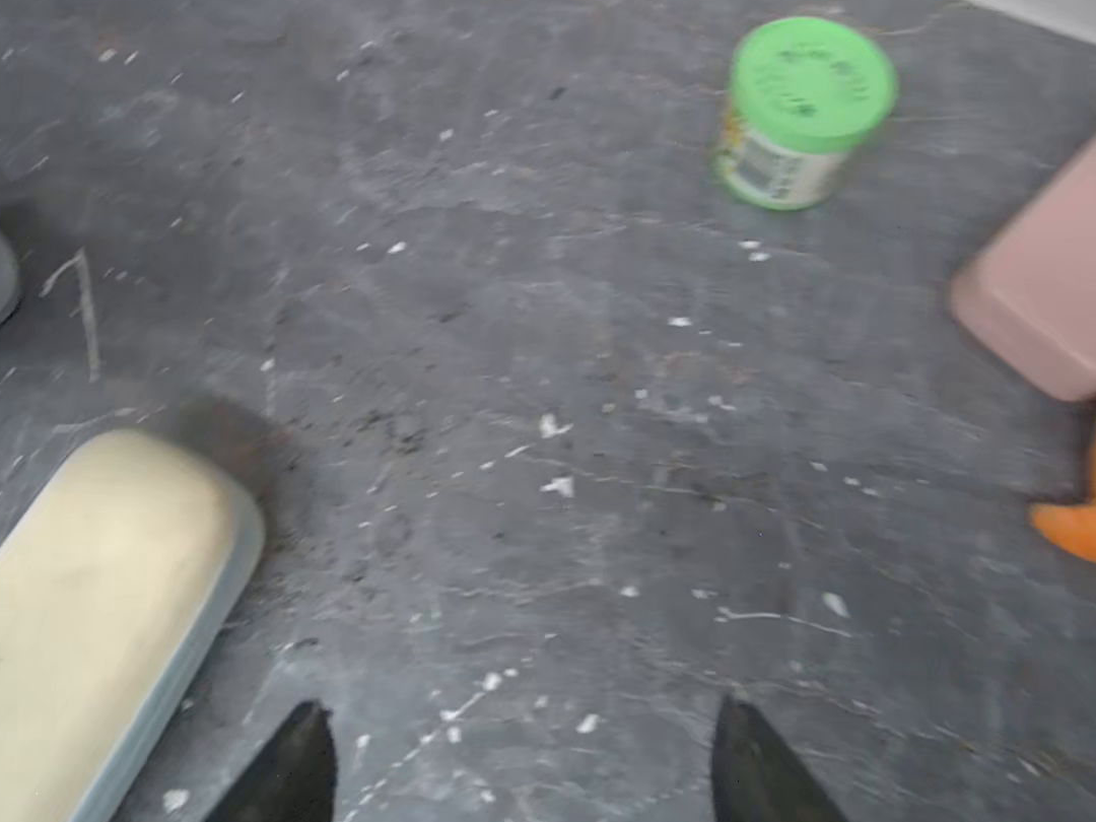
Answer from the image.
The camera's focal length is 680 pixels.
- Would the green-lidded jar at column 809, row 98 make it through a 0.09 metres-wide passage?
[A] Yes
[B] No
- A
- From this vantage point, how far off is the green-lidded jar at column 809, row 98?
[A] 0.30 metres
[B] 0.14 metres
- A
